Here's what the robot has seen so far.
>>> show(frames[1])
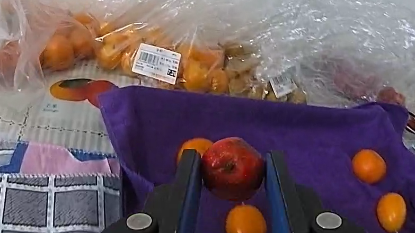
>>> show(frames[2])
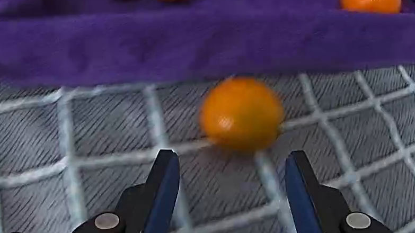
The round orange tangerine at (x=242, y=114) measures 3.5 centimetres across.
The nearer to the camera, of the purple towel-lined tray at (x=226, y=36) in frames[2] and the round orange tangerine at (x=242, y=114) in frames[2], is the round orange tangerine.
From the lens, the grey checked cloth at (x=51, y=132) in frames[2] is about 12.8 centimetres away.
